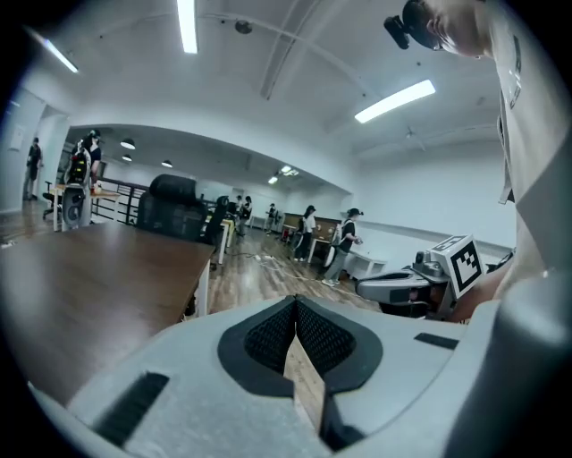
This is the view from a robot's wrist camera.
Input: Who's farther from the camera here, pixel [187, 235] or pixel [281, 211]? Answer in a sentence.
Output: Between pixel [187, 235] and pixel [281, 211], the more distant from the lens is pixel [281, 211].
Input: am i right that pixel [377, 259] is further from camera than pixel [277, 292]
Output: yes
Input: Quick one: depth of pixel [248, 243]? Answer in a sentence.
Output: The depth of pixel [248, 243] is 3.98 meters.
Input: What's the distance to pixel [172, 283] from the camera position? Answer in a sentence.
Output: The depth of pixel [172, 283] is 0.34 meters.
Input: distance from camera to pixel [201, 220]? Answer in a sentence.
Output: The depth of pixel [201, 220] is 0.81 meters.
